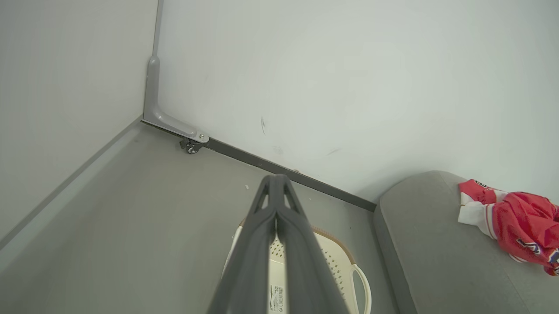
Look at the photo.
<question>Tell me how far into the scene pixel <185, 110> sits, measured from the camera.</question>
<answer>0.657 metres</answer>
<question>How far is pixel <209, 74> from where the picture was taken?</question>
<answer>0.586 metres</answer>
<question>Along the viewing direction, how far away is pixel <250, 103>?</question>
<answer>0.635 metres</answer>
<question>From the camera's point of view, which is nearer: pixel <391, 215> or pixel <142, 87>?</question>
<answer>pixel <142, 87></answer>
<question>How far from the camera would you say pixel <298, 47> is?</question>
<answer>0.532 metres</answer>
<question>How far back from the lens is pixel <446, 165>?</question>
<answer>0.719 metres</answer>
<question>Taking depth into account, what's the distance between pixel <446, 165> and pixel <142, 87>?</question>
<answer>0.967 metres</answer>
